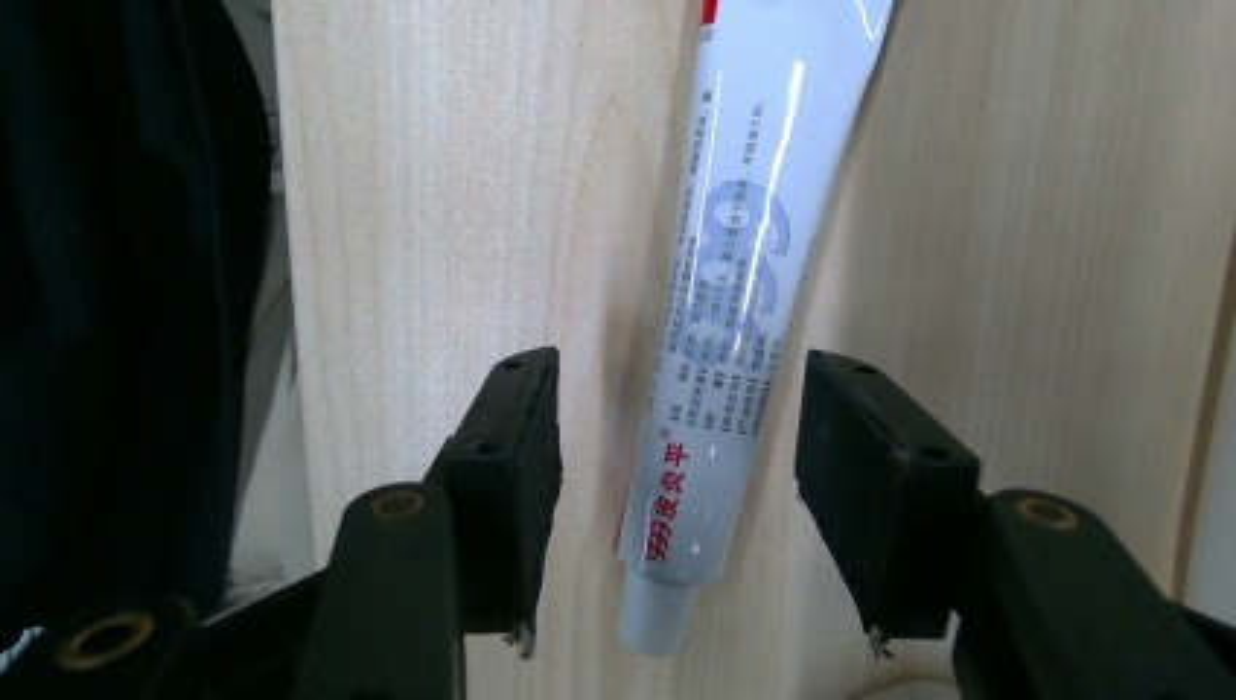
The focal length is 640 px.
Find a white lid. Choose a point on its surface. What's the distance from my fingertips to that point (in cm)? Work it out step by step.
Where the fingertips would meet: pixel (667, 386), depth ≈ 11.2 cm
White lid: pixel (657, 605), depth ≈ 12.3 cm
Ahead = object depth − fingertip depth = 12.3 − 11.2 = 1.1 cm
Right of the fingertips ≈ -0.1 cm
Down from the fingertips ≈ 4.3 cm
Total distance = √(ahead² + right² + down²) = √(1.1² + (-0.1)² + 4.3²) = 4.4 cm
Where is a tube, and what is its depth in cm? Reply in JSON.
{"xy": [788, 51], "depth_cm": 10.4}
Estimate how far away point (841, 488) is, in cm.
8.5
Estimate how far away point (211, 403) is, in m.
0.216
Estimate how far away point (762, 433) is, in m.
0.131
